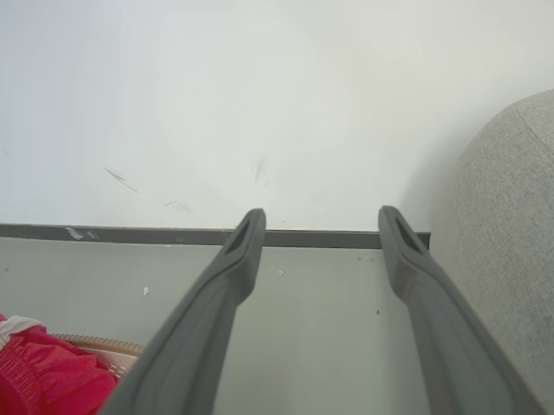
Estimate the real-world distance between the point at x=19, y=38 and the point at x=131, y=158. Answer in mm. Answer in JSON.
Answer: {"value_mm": 191}
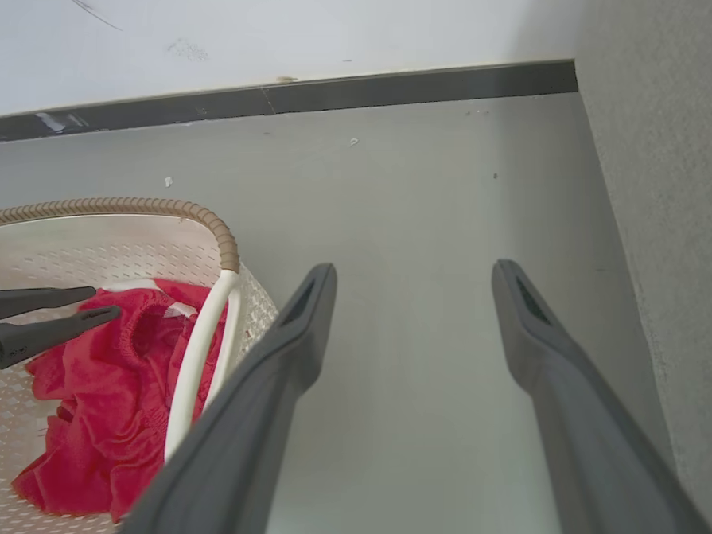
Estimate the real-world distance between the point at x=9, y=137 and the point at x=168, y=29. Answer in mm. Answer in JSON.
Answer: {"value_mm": 392}
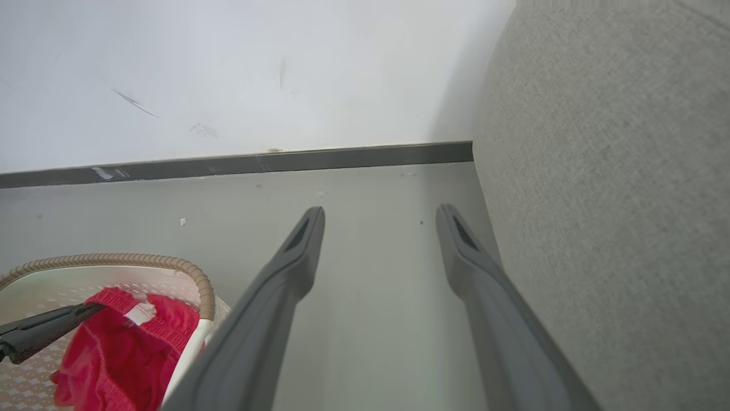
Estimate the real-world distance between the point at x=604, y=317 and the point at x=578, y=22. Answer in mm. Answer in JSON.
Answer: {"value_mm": 157}
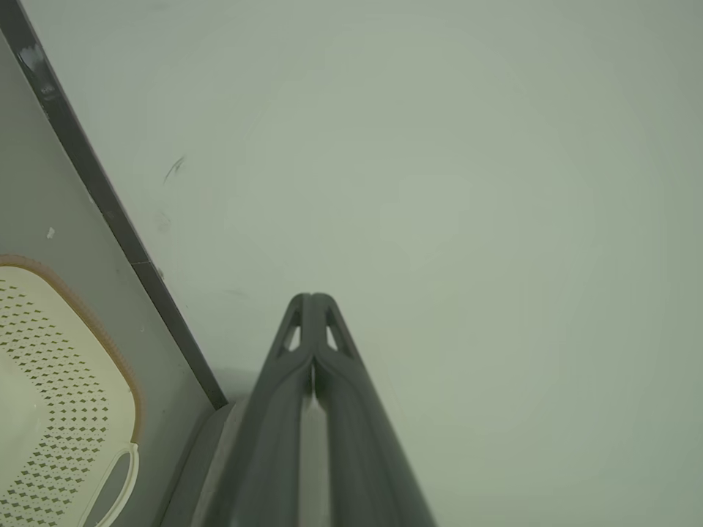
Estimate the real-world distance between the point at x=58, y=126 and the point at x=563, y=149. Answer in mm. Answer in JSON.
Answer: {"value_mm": 733}
